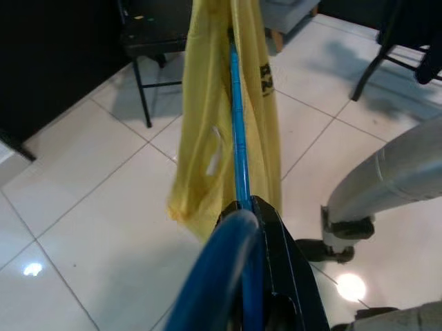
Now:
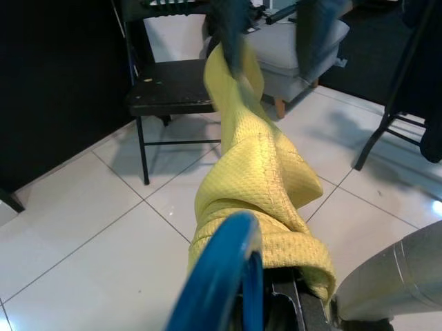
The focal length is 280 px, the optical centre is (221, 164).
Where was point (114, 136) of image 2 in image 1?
[111, 82]
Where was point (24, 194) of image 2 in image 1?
[33, 143]
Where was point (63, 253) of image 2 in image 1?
[80, 194]
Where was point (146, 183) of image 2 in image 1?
[149, 125]
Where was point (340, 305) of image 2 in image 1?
[330, 212]
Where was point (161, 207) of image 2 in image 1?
[166, 147]
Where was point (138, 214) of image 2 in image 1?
[144, 155]
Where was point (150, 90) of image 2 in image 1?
[142, 29]
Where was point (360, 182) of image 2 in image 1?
[357, 112]
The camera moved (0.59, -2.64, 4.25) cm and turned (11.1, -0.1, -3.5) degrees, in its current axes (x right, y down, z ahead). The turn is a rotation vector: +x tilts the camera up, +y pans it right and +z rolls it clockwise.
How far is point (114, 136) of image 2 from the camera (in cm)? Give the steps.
In image 1: (111, 82)
Lens distortion: small
Without the rotation = (111, 82) rotated by (-11.1, 0.1, 3.5) degrees = (119, 132)
Parallax in x = 119 - 114 = 5 px, too small to triangulate
Estimated depth: about 130.2 cm
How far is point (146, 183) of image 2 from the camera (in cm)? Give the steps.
In image 1: (149, 125)
Lens distortion: small
Without the rotation = (149, 125) rotated by (-11.1, 0.1, 3.5) degrees = (151, 175)
Parallax in y = 175 - 183 = -8 px, too small to triangulate
Estimated depth: about 107.9 cm
